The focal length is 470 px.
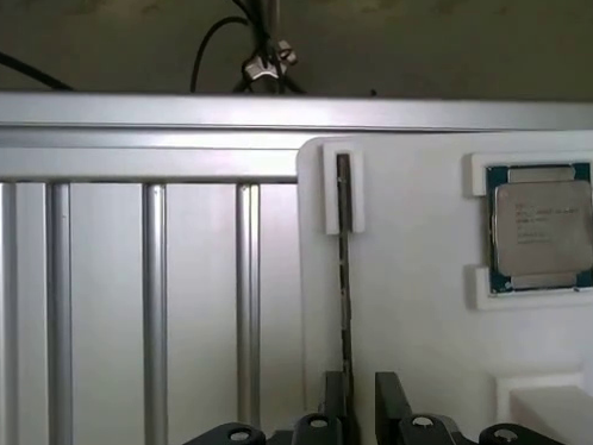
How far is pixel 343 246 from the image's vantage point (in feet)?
0.59

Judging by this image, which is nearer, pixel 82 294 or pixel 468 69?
pixel 82 294

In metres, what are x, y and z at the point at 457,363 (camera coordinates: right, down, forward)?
(0.069, 0.060, 0.197)

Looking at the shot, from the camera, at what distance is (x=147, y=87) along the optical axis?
1.04 m

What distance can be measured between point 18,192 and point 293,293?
12.2 cm

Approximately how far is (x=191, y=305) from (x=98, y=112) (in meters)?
0.09

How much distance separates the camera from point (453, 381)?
0.647 feet

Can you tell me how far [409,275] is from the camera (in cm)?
19.6

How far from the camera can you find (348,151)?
170 millimetres

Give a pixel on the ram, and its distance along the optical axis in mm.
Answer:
(344, 277), 189 mm

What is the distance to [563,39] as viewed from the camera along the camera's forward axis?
3.467 ft

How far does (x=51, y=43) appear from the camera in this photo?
1039mm

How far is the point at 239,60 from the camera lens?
1.04 meters

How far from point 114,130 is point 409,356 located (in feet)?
0.51

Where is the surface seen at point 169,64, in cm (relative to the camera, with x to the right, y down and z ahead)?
(-27.8, -34.8, 104.1)

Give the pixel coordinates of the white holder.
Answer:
[423,325]

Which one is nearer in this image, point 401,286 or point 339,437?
point 339,437

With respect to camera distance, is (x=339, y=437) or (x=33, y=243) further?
(x=33, y=243)

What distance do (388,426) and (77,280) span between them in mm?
145
